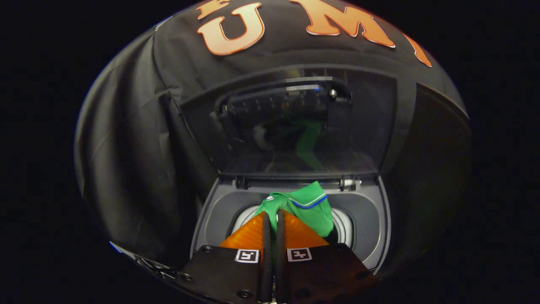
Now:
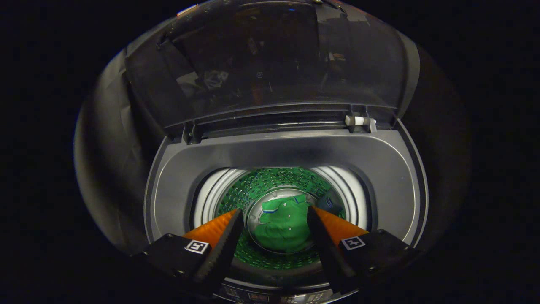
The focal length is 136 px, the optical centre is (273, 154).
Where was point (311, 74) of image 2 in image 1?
[323, 152]
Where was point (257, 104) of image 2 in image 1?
[286, 169]
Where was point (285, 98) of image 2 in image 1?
[305, 167]
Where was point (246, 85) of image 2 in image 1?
[279, 157]
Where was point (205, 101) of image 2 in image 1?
[248, 162]
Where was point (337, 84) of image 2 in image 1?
[340, 157]
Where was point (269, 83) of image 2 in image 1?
[295, 157]
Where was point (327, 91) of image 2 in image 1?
[333, 163]
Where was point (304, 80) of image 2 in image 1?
[318, 156]
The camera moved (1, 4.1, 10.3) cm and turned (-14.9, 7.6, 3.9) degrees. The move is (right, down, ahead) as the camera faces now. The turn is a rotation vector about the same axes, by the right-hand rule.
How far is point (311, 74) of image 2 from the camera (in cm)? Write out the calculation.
Match in image 1: (323, 152)
Lens distortion: too large to triangulate
Depth by eye ≈ 13.4 cm
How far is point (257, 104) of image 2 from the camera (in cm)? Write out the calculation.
Match in image 1: (286, 169)
Lens distortion: too large to triangulate
Depth by eye ≈ 17.0 cm
